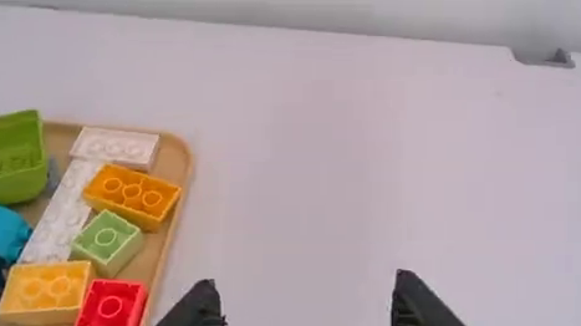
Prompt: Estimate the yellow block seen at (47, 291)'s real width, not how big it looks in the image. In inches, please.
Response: 1.8

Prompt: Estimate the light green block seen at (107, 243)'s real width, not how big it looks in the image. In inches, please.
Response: 1.5

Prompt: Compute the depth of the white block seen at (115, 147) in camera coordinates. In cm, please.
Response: 39.5

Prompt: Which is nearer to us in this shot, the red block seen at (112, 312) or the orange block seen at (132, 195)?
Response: red block

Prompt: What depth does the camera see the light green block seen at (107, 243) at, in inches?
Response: 12.5

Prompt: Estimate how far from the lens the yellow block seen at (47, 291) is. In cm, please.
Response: 29.2

